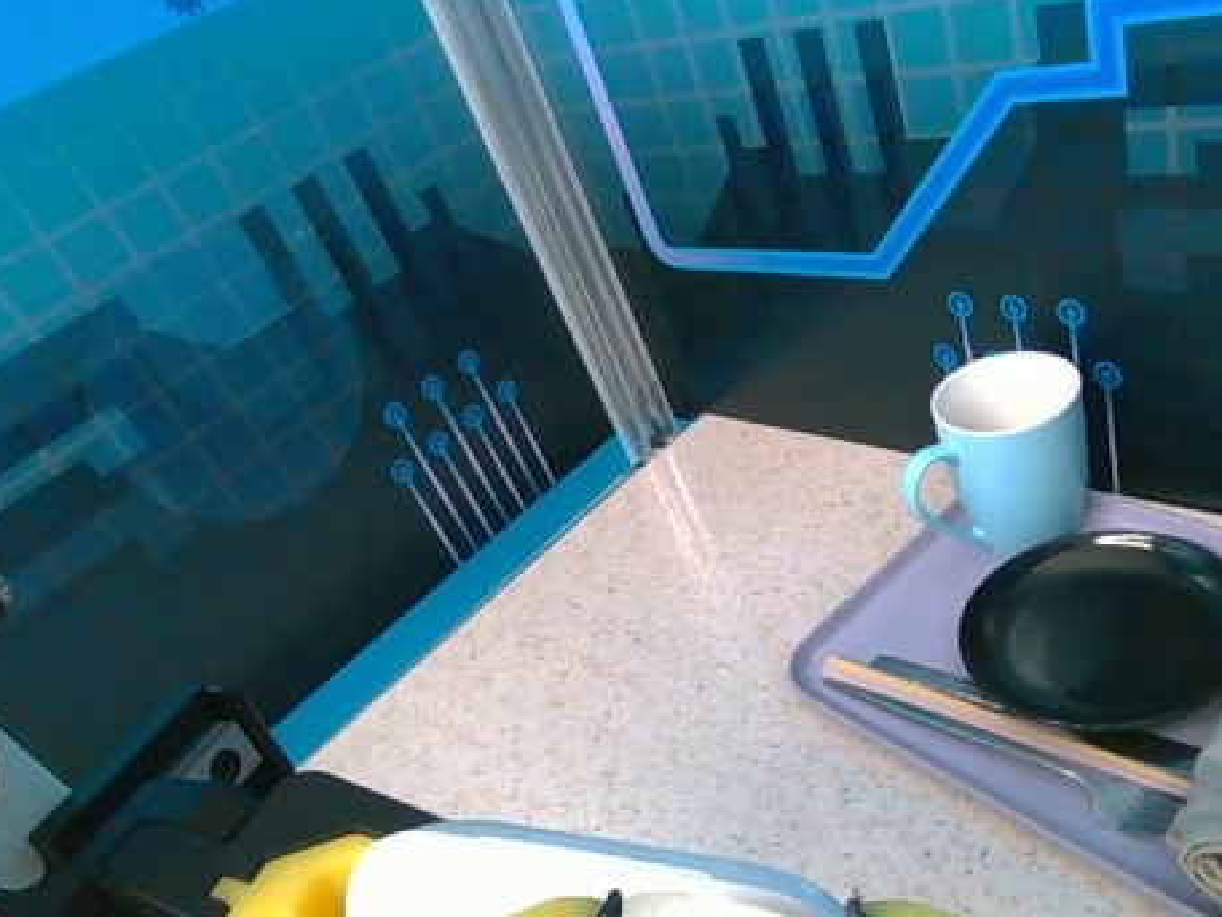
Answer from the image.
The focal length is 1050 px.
To drag the pale mug away from the centre of the photo, which way should it be pulled, left or right?
Answer:
Right
To tow the pale mug toward the nearer side edge of the picture, do you pull it right?
Answer:
Yes
